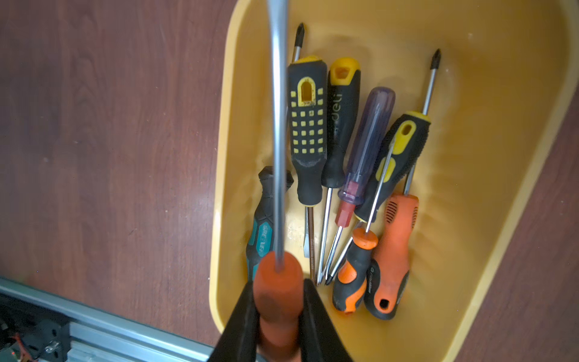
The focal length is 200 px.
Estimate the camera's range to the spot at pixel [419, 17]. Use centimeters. 12.6 cm.
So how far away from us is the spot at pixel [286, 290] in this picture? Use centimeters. 7.2 cm.
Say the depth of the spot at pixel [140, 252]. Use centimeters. 22.4 cm.
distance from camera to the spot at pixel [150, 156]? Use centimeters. 19.8 cm.
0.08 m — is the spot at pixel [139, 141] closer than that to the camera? No.
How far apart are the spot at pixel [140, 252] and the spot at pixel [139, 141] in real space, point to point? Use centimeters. 11.4 cm.
